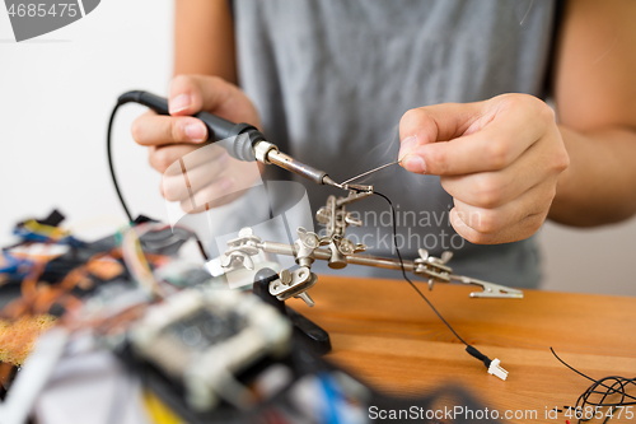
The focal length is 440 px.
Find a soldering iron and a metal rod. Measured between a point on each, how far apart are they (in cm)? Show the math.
Soldering iron: pixel (237, 139), depth ≈ 28.8 cm
Metal rod: pixel (350, 257), depth ≈ 27.6 cm
Gap in the image plane ≈ 10.5 cm
Depth gap = 28.8 − 27.6 = 1.2 cm
Straight-line distance = √(gap in the image plane² + depth gap²) = √(10.5² + 1.2²) = 10.6 cm
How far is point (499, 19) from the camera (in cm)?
29.6
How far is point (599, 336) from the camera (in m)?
0.297
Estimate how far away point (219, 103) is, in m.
0.384
